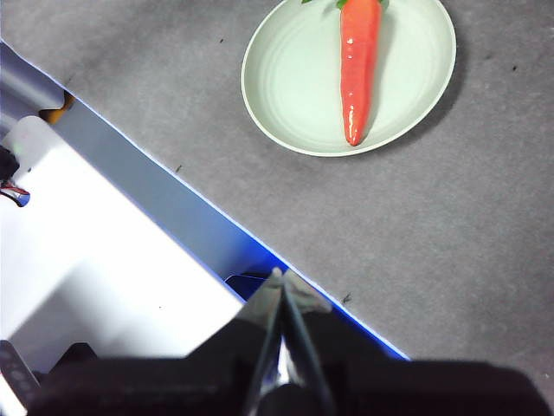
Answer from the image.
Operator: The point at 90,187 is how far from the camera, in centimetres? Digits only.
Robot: 47.0
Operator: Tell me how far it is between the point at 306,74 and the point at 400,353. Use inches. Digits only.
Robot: 10.8
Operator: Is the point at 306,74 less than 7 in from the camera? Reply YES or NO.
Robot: NO.
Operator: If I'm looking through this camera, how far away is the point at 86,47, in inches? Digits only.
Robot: 20.0
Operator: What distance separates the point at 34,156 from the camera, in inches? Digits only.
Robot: 20.2
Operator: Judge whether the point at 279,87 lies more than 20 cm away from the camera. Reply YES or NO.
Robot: YES.
